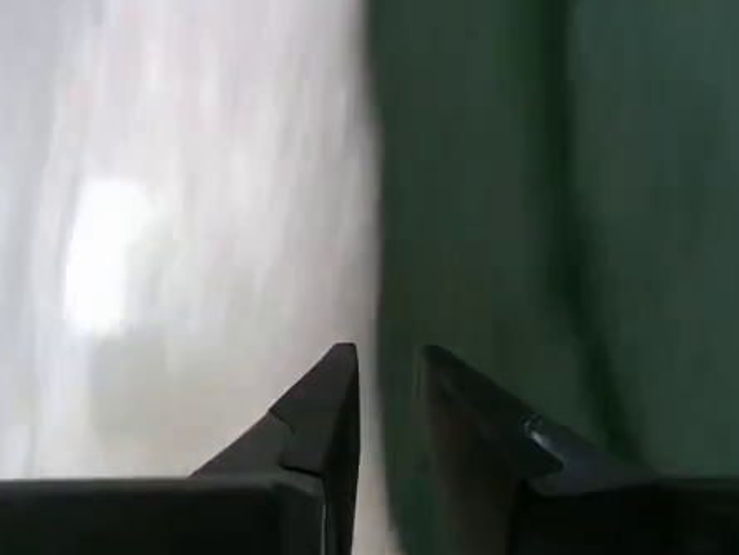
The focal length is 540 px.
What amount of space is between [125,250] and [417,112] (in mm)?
113

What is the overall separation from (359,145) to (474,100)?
1.79 inches

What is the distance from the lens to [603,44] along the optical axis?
0.21 meters

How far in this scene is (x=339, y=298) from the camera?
0.19 meters

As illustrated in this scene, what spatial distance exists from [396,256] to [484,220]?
0.113ft

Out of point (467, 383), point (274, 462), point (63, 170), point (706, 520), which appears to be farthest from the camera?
point (63, 170)

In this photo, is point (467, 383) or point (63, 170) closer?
point (467, 383)

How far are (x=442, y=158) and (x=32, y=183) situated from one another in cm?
13.9

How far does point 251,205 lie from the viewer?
18.3 centimetres

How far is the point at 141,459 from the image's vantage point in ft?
0.56

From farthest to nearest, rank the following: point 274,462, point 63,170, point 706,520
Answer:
point 63,170 → point 274,462 → point 706,520

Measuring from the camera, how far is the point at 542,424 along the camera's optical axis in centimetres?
7.2

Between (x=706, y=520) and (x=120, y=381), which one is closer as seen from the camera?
(x=706, y=520)

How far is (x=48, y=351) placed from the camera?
16.4 centimetres

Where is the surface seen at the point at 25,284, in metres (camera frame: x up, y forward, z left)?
(-0.002, 0.163, 0.109)

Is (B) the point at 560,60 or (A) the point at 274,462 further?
(B) the point at 560,60

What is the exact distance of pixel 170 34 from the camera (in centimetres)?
17.8

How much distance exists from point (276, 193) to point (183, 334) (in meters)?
0.06

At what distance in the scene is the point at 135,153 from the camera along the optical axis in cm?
17.4

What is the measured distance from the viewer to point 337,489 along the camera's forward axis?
0.07 metres

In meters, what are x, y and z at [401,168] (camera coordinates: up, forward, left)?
(0.039, 0.195, -0.011)

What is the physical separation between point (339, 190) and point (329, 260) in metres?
0.03

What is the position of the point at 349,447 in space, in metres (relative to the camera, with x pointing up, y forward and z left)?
(-0.024, 0.076, 0.003)
